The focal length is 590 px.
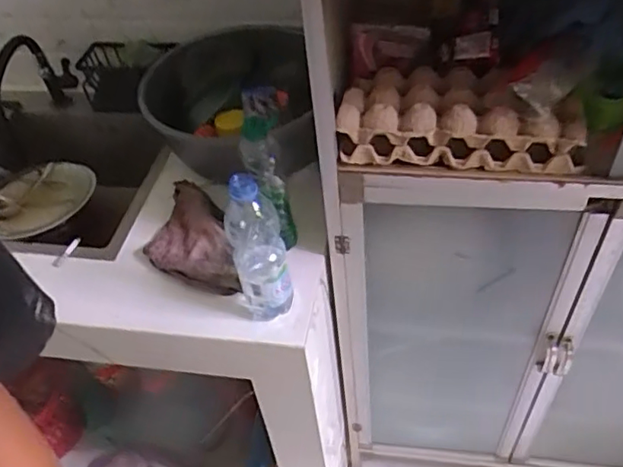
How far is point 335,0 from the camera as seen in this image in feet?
2.577

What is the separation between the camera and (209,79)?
1.315 metres

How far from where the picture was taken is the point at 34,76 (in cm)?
122.1

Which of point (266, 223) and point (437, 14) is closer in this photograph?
point (266, 223)

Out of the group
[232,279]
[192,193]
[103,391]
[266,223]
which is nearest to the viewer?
[266,223]

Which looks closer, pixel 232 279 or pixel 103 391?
pixel 232 279

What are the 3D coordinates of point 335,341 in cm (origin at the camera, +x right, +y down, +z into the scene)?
(4.6, 20.2, 109.5)

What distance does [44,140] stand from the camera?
1300 millimetres

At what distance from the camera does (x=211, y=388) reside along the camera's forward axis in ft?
4.790

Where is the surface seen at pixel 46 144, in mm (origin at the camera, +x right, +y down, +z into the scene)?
(-584, -197, 1305)

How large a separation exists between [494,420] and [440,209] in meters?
0.646

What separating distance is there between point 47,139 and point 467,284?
0.951m

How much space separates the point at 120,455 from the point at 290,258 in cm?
102.4

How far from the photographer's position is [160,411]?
153.3 cm

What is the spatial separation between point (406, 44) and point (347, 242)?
0.288m

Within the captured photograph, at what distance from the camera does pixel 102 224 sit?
1.275 metres

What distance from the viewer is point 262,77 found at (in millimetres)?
1185

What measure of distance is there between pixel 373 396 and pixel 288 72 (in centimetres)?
67.7

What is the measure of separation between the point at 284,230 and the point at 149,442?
97.1 cm

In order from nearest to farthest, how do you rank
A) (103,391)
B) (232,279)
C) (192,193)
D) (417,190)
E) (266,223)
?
(266,223) < (417,190) < (232,279) < (192,193) < (103,391)

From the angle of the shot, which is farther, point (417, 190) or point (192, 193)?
point (192, 193)

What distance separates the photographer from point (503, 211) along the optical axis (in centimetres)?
76.7

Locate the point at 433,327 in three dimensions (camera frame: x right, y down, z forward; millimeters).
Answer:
(213, 164, 1023)
